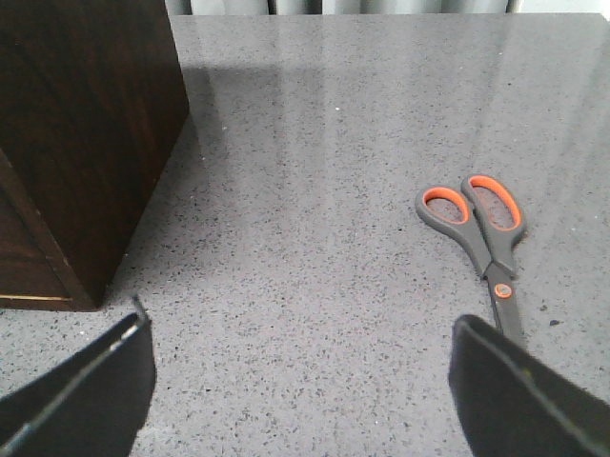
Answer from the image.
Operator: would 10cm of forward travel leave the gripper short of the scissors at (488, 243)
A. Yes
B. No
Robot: A
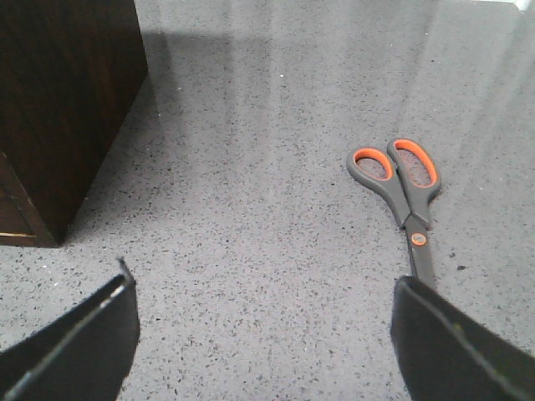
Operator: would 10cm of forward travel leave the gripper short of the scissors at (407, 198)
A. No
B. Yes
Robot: B
